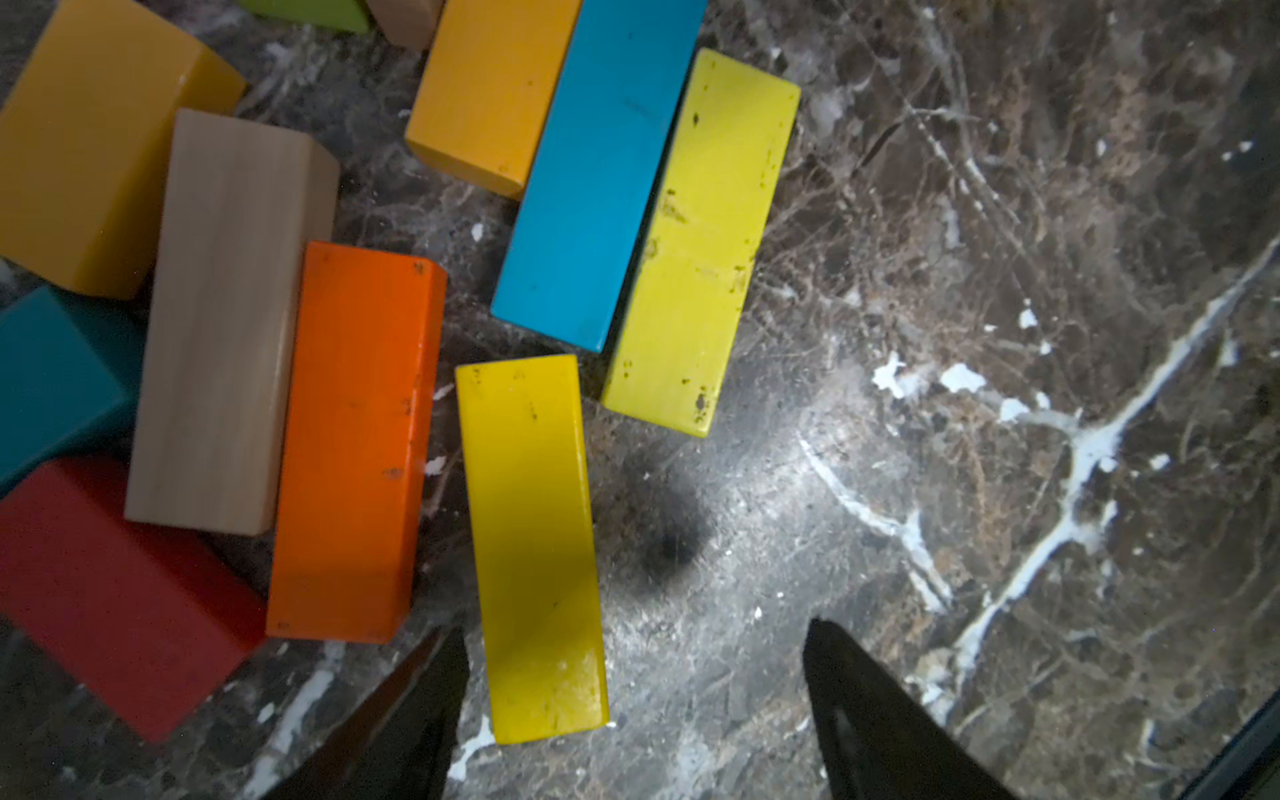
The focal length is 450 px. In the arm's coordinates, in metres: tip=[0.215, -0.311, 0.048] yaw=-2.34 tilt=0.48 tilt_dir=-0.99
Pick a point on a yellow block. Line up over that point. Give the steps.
Yellow block: at (533, 541)
Going straight down, the gripper lands at: (615, 572)
Offset right in the image ≈ -0.022 m
Offset up in the image ≈ 0.015 m
Image right, in the arm's axes = (cos(yaw), sin(yaw)) = (cos(-2.34), sin(-2.34)) = (-0.696, -0.718)
Image up, in the arm's axes = (-sin(yaw), cos(yaw)) = (0.718, -0.696)
Move = offset right × image right + offset up × image up = -0.022 × (-0.696, -0.718) + 0.015 × (0.718, -0.696) = (0.026, 0.005) m
Goal = tip + move = (0.215, -0.311) + (0.026, 0.005) = (0.241, -0.306) m
Length of the move = √(0.026² + 0.005²) = 0.026 m
Lined up already (within 0.02 m)? 0.026 ≥ 0.02, so no
